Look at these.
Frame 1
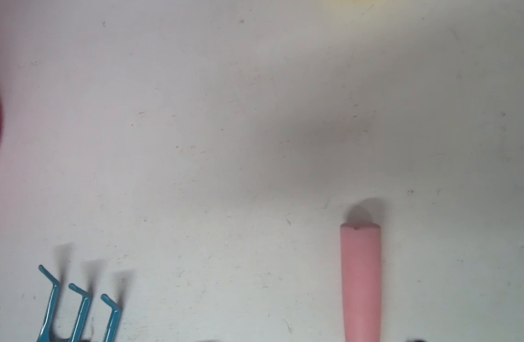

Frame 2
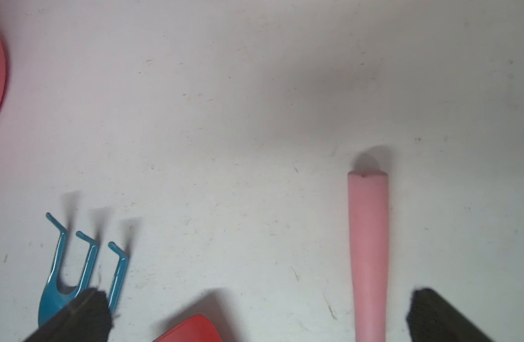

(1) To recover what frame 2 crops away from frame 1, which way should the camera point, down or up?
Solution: up
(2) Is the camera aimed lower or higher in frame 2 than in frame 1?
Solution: lower
